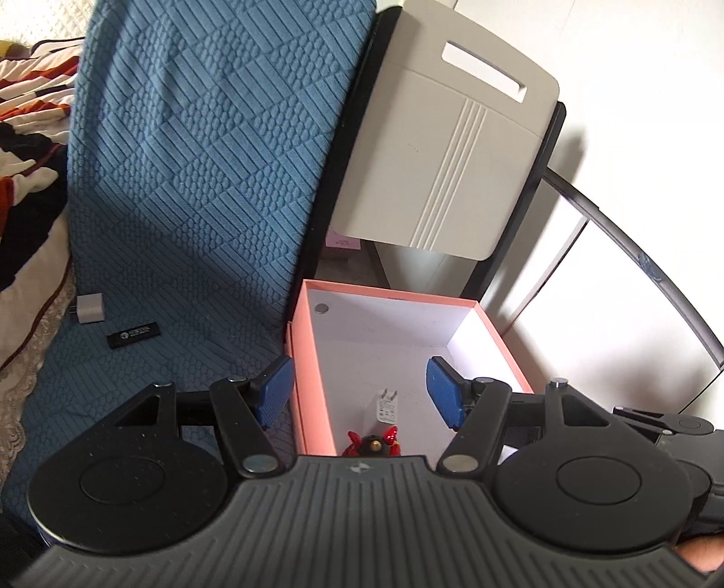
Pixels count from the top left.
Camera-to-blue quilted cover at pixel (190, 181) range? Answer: About 14.9 inches.
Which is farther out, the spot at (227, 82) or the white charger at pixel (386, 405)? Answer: The white charger at pixel (386, 405).
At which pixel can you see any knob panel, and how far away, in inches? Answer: No knob panel visible.
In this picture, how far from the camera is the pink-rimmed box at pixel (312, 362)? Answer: About 14.4 inches.
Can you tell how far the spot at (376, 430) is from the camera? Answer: About 16.2 inches.
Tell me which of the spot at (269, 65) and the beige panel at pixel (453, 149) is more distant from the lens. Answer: The beige panel at pixel (453, 149).
